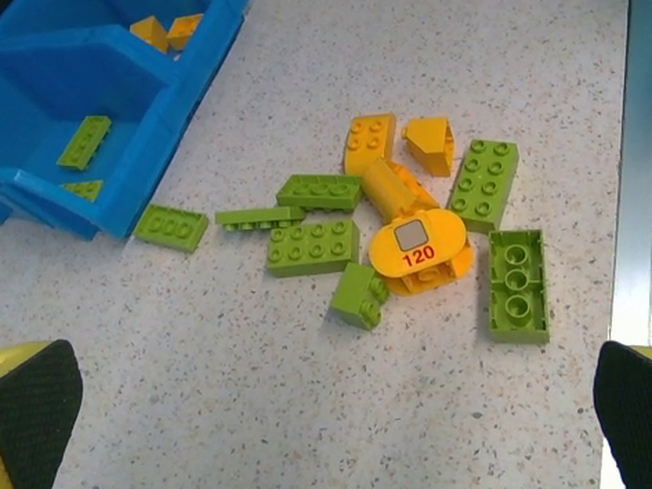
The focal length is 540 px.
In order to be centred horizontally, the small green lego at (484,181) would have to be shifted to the left.
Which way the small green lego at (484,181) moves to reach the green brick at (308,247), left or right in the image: left.
